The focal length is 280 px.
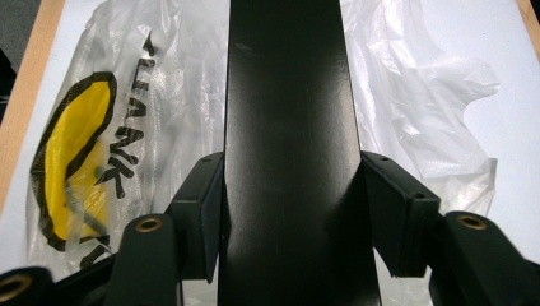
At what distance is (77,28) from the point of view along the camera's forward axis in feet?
0.761

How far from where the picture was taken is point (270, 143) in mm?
88

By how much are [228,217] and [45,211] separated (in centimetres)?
11.5

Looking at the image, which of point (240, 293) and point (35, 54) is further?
point (35, 54)

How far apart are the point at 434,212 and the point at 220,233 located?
5.7 centimetres

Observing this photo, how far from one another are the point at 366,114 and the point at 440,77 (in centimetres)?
6.9

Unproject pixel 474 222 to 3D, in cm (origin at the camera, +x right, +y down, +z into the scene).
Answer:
(4.8, 1.6, 6.4)

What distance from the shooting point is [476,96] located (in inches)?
8.59

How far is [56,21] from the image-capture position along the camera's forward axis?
0.233 meters

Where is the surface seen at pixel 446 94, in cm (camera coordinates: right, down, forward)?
(14.9, -4.9, 23.0)

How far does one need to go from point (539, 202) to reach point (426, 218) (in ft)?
0.977

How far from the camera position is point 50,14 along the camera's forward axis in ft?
0.768

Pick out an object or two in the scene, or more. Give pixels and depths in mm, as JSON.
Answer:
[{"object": "bag", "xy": [406, 96], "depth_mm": 234}, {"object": "bar", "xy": [287, 128], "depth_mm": 89}]

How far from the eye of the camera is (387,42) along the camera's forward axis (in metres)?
0.243

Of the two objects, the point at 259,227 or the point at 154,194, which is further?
the point at 154,194

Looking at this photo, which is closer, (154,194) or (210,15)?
(154,194)

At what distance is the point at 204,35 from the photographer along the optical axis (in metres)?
0.227

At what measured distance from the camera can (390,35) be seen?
0.244m
